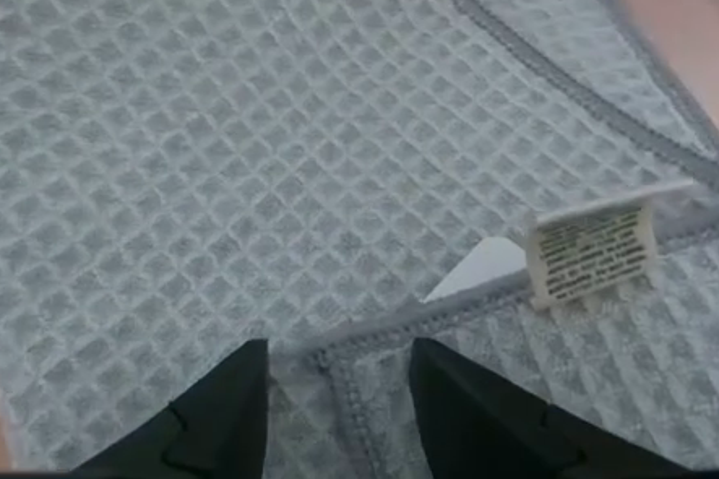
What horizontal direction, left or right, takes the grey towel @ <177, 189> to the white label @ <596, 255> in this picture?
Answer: Right
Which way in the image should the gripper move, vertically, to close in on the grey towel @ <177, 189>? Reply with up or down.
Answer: Up
